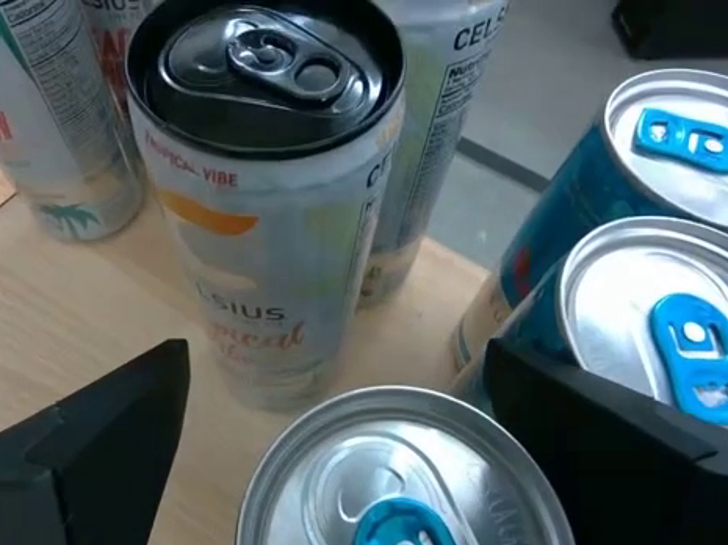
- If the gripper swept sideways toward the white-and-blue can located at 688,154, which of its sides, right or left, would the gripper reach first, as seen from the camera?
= left
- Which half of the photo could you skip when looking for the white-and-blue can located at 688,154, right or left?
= left
